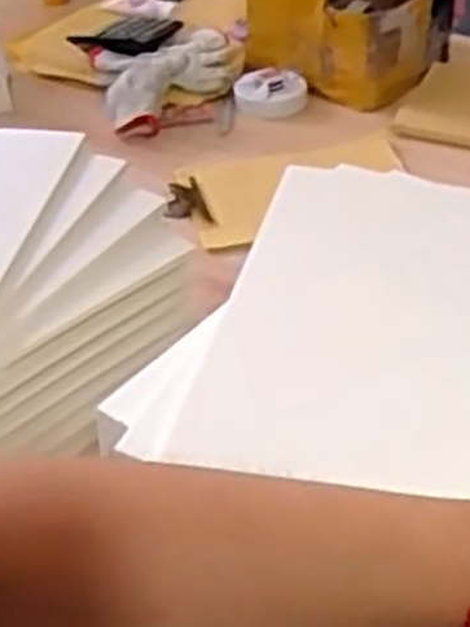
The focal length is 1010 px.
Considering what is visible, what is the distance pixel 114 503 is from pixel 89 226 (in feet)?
1.489

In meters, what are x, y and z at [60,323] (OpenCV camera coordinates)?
(-0.123, 0.007, 0.708)

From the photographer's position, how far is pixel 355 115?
51.00 inches

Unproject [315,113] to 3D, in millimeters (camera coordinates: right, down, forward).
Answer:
(103, -258, 1309)

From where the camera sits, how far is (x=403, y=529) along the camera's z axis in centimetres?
35.5

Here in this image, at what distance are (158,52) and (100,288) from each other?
27.86 inches

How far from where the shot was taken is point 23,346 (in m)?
0.689

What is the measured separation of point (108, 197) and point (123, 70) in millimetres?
567

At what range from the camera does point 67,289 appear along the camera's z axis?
2.381ft

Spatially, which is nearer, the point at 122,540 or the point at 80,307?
the point at 122,540

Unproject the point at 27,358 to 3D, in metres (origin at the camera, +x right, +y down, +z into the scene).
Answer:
(-0.143, 0.031, 0.693)

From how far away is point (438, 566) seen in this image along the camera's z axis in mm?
346

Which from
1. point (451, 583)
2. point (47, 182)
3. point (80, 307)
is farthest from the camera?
point (47, 182)

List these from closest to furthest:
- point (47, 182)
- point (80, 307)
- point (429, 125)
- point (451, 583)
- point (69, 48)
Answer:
point (451, 583) < point (80, 307) < point (47, 182) < point (429, 125) < point (69, 48)

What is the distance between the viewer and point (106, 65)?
53.15 inches

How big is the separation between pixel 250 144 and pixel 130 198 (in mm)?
494

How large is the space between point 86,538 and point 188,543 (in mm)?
34

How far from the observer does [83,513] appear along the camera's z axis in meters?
0.349

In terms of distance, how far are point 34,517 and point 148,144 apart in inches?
39.05

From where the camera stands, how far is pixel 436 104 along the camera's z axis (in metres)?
1.353

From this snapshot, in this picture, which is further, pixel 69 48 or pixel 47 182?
pixel 69 48

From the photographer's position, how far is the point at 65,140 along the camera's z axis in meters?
0.854
